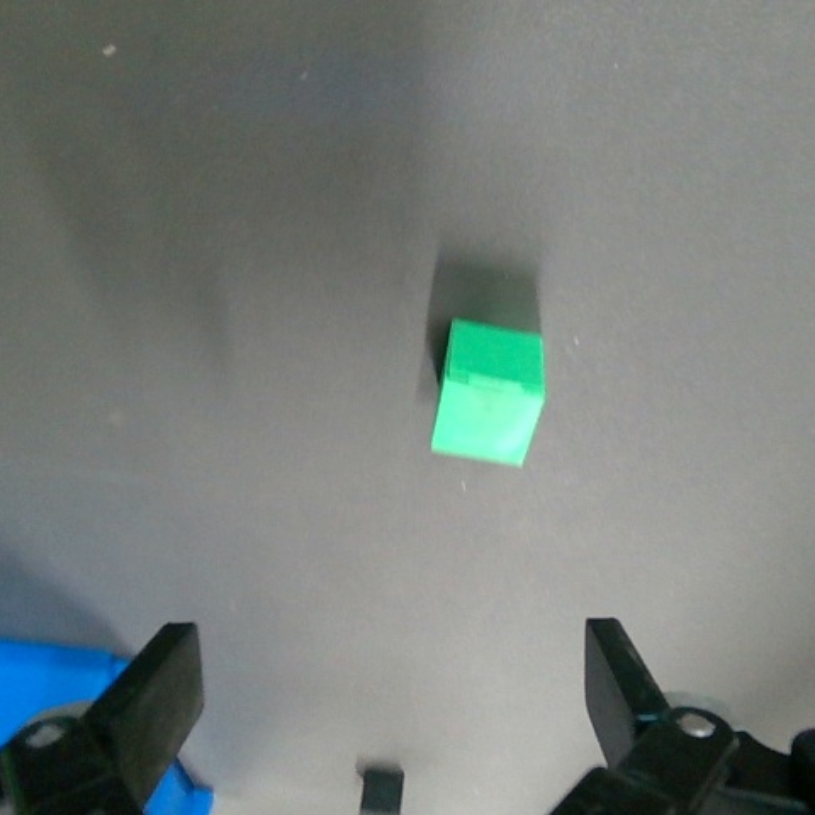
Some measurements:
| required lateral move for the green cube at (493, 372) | Right. |
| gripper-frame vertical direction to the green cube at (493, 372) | Up. |
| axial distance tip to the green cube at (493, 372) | 7.0 cm. |
